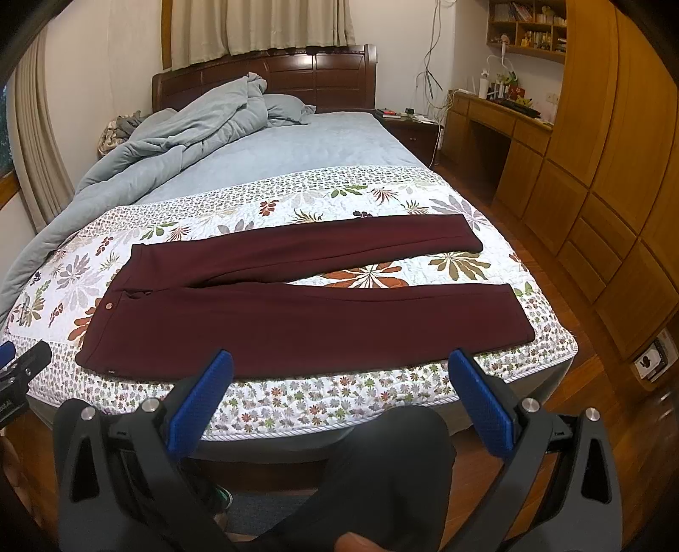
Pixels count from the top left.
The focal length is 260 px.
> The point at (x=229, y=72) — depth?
That's 135.1 cm.
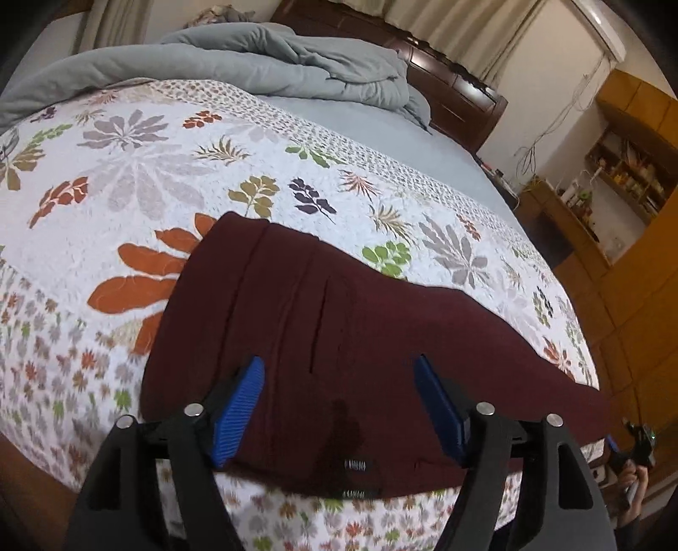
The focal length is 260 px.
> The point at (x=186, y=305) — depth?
That's 14.7 cm.
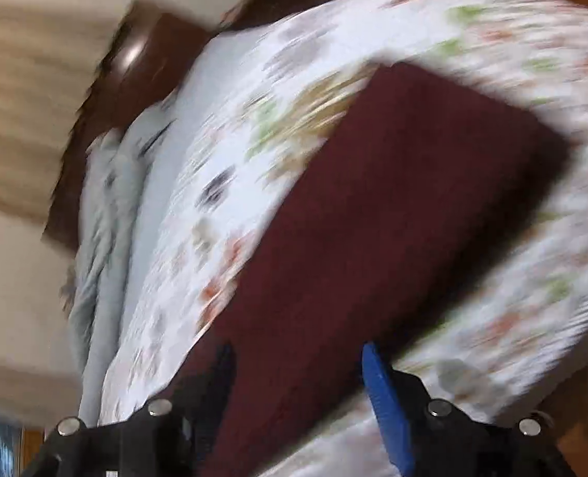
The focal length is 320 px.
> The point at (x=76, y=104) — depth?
That's 149.7 cm.
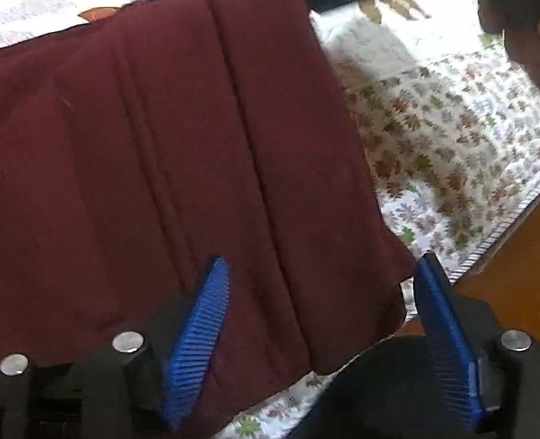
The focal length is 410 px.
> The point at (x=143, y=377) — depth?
That's 7.7 cm.
